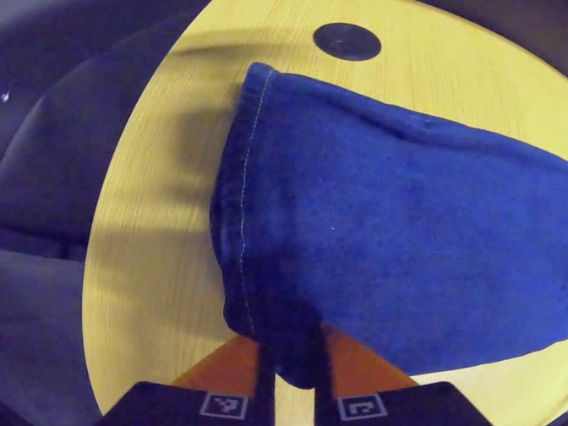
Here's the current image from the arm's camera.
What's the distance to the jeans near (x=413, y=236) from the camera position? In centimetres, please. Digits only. 13.4
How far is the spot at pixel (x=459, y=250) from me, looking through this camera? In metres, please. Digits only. 0.131
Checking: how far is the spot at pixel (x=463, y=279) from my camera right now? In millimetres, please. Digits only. 126
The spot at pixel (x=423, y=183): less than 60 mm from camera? No
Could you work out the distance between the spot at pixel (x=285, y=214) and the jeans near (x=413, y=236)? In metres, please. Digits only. 0.071
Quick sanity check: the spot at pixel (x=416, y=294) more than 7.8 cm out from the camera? Yes
